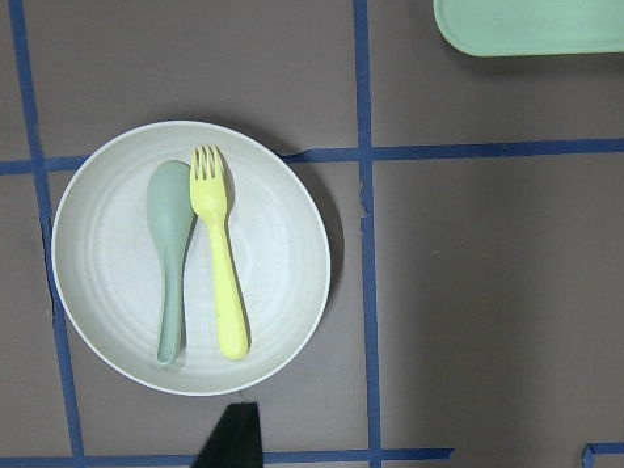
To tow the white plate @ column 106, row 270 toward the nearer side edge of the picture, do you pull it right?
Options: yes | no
no
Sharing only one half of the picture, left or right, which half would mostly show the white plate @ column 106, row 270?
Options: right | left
left
